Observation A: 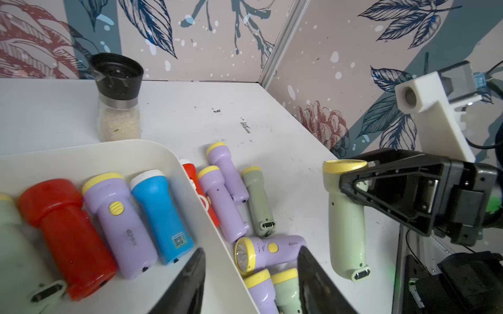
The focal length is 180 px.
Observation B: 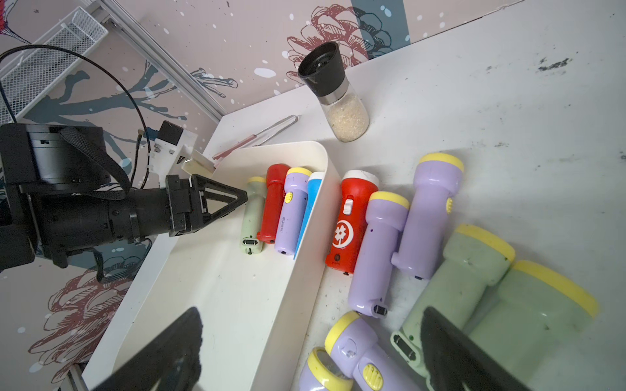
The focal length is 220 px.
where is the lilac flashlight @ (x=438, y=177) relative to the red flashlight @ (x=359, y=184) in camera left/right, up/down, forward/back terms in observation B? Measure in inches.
2.8 right, then 0.2 up, then 1.8 back
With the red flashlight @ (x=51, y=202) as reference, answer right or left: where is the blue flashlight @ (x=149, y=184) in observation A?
right
